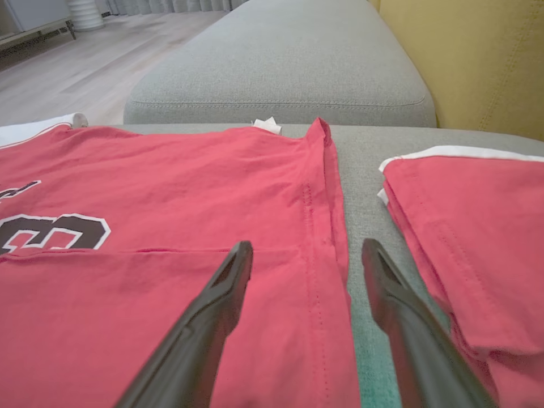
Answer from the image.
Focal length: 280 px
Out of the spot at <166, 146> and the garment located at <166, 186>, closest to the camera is the garment located at <166, 186>.
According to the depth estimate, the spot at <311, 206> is 18.5 centimetres from the camera.
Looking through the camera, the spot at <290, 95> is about 45.5 centimetres away.
